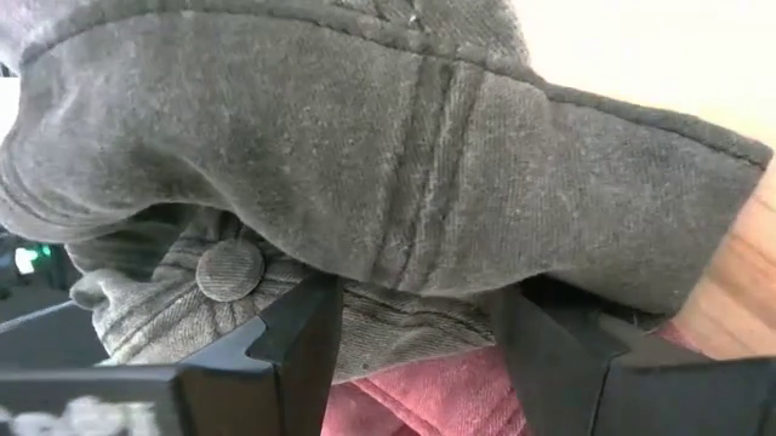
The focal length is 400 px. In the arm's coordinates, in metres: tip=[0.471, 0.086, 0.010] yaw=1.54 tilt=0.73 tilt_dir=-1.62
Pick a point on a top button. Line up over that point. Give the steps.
Top button: pixel (230, 269)
Spot straight below the gripper: (424, 286)
Gap right in the picture ≈ -0.036 m
Gap up in the picture ≈ 0.006 m
Picture right, in the arm's axes = (cos(yaw), sin(yaw)) = (cos(1.54), sin(1.54)) = (0.031, 1.000)
Picture up, in the arm's axes = (-sin(yaw), cos(yaw)) = (-1.000, 0.031)
Move = gap right × picture right + gap up × picture up = -0.036 × (0.031, 1.000) + 0.006 × (-1.000, 0.031) = (-0.007, -0.036) m
Target = tip + move = (0.471, 0.086) + (-0.007, -0.036) = (0.464, 0.050) m
Length of the move = √((-0.007)² + (-0.036)²) = 0.037 m
Lined up before moving (within 0.02 m)? 0.037 ≥ 0.02, so no
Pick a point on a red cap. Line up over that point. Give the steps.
Red cap: pixel (423, 406)
Spot straight below the gripper: (424, 286)
Gap right in the picture ≈ 0.007 m
Gap up in the picture ≈ -0.033 m
Picture right, in the arm's axes = (cos(yaw), sin(yaw)) = (cos(1.54), sin(1.54)) = (0.031, 1.000)
Picture up, in the arm's axes = (-sin(yaw), cos(yaw)) = (-1.000, 0.031)
Move = gap right × picture right + gap up × picture up = 0.007 × (0.031, 1.000) + (-0.033) × (-1.000, 0.031) = (0.033, 0.006) m
Target = tip + move = (0.471, 0.086) + (0.033, 0.006) = (0.504, 0.092) m
Length of the move = √(0.033² + 0.006²) = 0.034 m
Lined up before moving (within 0.02 m)? 0.034 ≥ 0.02, so no
